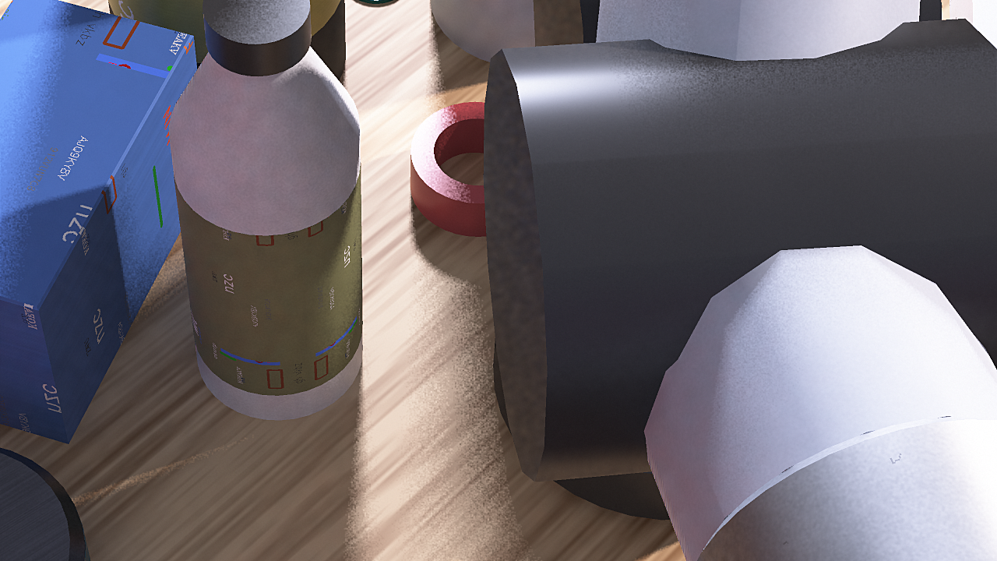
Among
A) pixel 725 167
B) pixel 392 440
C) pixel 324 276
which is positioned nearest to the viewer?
pixel 725 167

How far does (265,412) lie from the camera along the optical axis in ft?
2.234

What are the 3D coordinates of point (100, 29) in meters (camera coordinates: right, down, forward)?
(-0.134, -0.085, 0.685)

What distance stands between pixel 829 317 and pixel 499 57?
0.088 metres

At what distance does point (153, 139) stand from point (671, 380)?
341 millimetres

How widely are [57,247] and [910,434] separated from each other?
13.97 inches

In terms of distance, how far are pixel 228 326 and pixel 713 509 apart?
31.4 cm

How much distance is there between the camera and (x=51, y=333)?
2.071 ft

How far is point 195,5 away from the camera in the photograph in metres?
0.704

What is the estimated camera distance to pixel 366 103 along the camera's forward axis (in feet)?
2.537

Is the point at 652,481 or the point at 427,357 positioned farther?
the point at 427,357

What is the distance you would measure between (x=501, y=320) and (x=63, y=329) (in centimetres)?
24.6

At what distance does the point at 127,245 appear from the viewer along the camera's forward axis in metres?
0.678

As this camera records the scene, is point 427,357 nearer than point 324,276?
No

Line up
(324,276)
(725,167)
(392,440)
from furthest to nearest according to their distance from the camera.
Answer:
(392,440), (324,276), (725,167)

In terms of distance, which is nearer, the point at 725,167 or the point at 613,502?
the point at 725,167

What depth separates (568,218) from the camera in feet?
1.210

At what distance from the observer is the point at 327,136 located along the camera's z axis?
593mm

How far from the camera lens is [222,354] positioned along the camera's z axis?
2.174 feet

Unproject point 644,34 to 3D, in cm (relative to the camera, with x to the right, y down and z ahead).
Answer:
(2.9, -4.9, 40.4)

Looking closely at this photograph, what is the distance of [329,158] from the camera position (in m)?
0.596

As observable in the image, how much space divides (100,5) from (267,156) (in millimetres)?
241

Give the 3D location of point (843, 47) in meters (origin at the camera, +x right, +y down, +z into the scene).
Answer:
(0.067, -0.045, 0.395)
